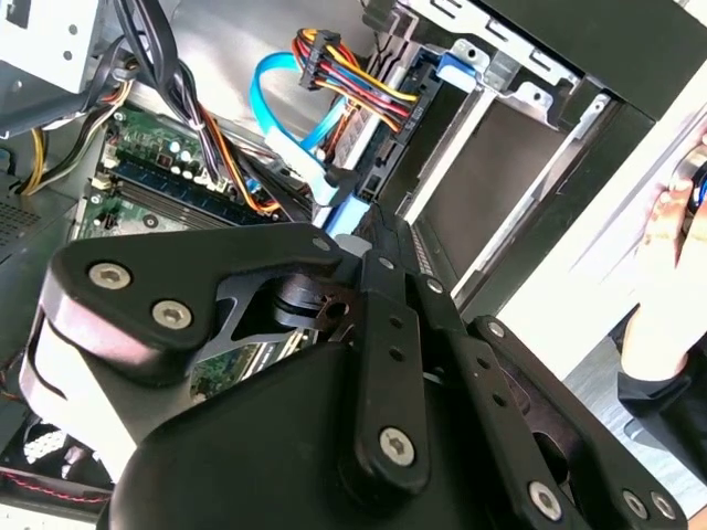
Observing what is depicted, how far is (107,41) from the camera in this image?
248 mm

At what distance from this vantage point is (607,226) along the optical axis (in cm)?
40.5

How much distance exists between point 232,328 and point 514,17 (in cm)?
15.1

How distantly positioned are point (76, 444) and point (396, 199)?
31.0cm

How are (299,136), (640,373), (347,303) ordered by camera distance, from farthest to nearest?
1. (640,373)
2. (299,136)
3. (347,303)

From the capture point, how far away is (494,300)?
0.224m

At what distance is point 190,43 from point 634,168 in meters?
0.377

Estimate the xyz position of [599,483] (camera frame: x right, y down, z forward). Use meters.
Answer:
(0.047, 0.042, 0.082)

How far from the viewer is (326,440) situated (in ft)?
0.223

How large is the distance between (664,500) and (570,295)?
1.289 ft

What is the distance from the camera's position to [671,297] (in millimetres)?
411

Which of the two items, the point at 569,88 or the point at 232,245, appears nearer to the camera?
the point at 232,245

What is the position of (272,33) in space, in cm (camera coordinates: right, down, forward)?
(-5.7, -16.4, 31.2)

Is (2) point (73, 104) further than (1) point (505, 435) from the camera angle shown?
Yes

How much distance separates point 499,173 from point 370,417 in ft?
0.783

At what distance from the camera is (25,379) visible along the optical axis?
8.0cm

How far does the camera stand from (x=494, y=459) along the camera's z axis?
2.77 inches

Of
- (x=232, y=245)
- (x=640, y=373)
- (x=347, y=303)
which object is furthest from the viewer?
(x=640, y=373)

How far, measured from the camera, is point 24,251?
0.970ft

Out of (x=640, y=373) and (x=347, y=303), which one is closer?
(x=347, y=303)

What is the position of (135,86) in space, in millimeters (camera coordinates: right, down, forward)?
(-157, -127, 314)

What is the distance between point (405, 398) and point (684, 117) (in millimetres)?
417

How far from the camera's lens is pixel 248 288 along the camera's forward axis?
0.320 feet
